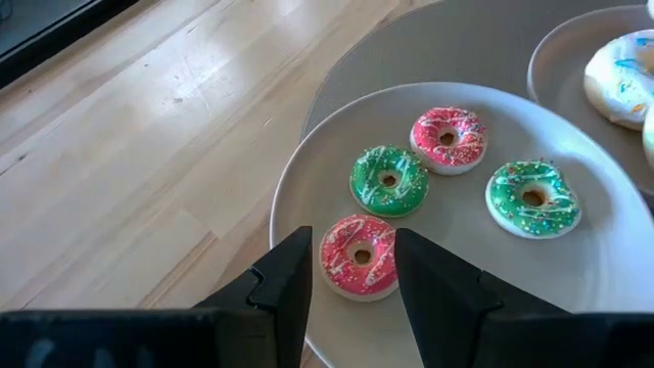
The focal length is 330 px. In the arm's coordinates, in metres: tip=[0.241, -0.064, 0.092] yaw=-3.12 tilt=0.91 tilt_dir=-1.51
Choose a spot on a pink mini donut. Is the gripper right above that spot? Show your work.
Pink mini donut: at (359, 256)
Going straight down, the gripper lands at: (355, 304)
Offset right in the picture ≈ 0.004 m
Offset up in the picture ≈ 0.029 m
Picture right, in the arm's axes = (cos(yaw), sin(yaw)) = (cos(-3.12), sin(-3.12)) = (-1.000, -0.022)
Picture up, in the arm's axes = (-sin(yaw), cos(yaw)) = (0.022, -1.000)
Move = offset right * picture right + offset up * picture up = 0.004 * (-1.000, -0.022) + 0.029 * (0.022, -1.000) = (-0.003, -0.029) m
Target = tip + move = (0.241, -0.064) + (-0.003, -0.029) = (0.238, -0.093) m
Length of the move = sqrt((-0.003)^2 + (-0.029)^2) = 0.029 m
Lined up (within 0.02 m)? 0.029 >= 0.02, so no
